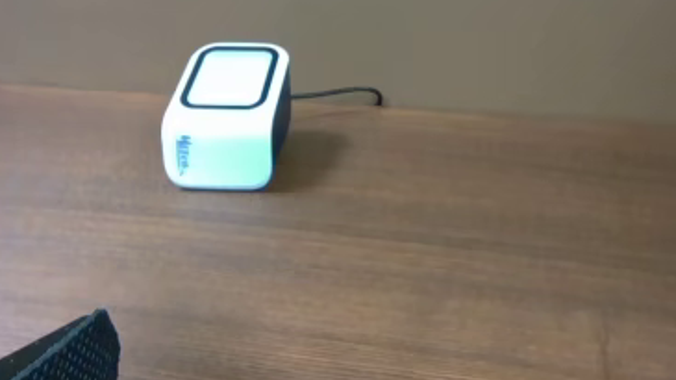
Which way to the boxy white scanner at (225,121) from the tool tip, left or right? left
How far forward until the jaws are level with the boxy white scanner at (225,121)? approximately 36.4 centimetres
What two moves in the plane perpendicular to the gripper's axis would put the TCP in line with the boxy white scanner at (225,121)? left 14.8 centimetres, then down 12.4 centimetres
